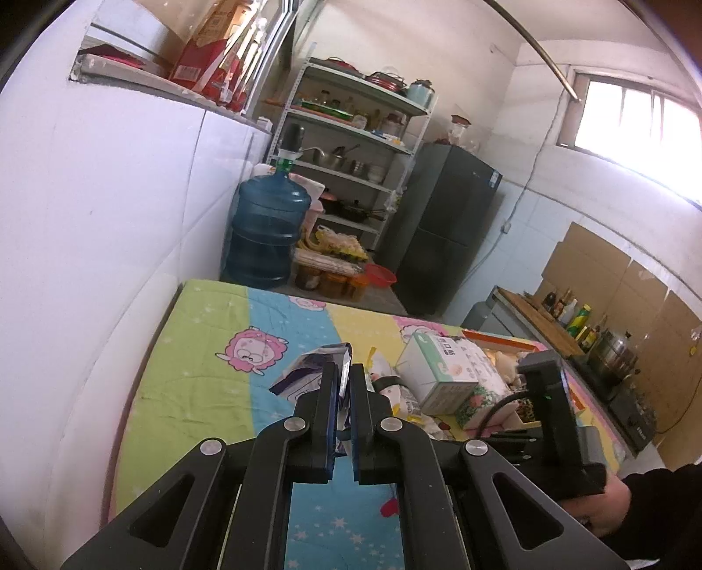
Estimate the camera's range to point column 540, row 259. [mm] Approximately 1626 mm.
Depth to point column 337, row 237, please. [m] I'd say 1.528 m.
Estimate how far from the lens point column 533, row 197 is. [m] Estimated at 1.692 m.
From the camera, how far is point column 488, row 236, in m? It's 2.149 m away.
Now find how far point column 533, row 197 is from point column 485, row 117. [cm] Somewhere around 109.0 cm.
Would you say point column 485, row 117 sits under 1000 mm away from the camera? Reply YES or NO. NO
